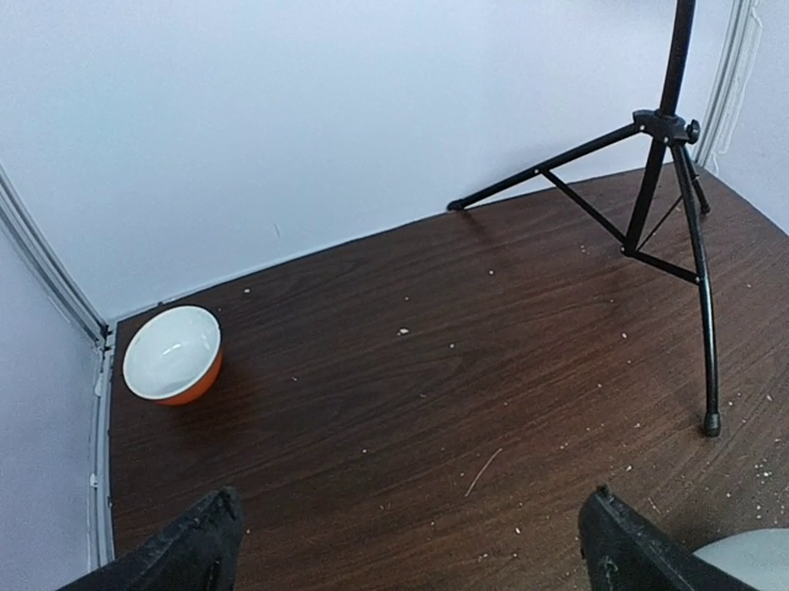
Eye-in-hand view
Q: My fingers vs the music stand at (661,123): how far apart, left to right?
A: Approximately 25.8 centimeters to the right.
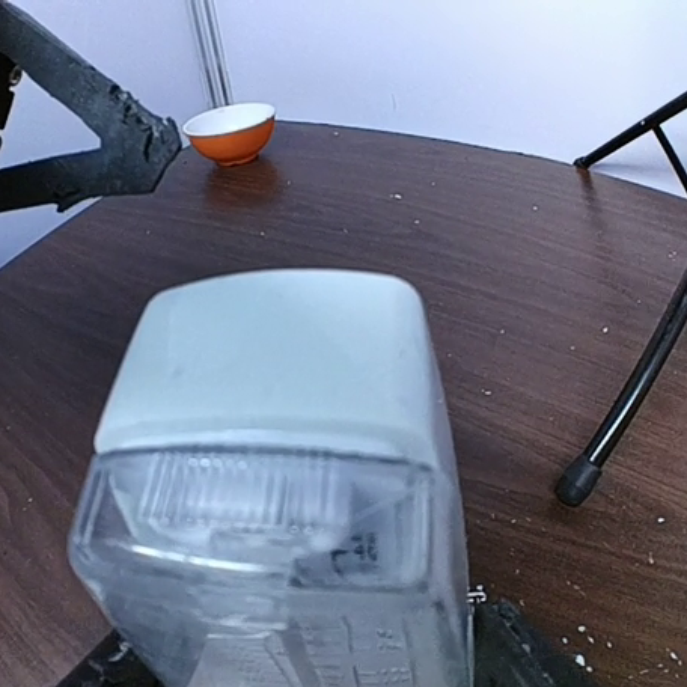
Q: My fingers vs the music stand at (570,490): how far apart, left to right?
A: Approximately 12.8 centimeters to the right.
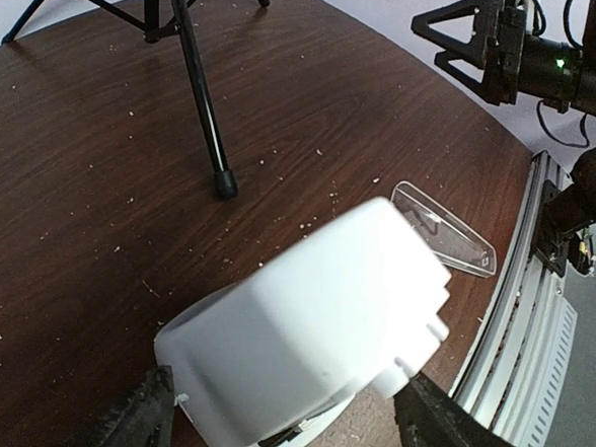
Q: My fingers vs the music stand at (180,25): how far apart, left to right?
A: Approximately 9.1 centimeters to the left.
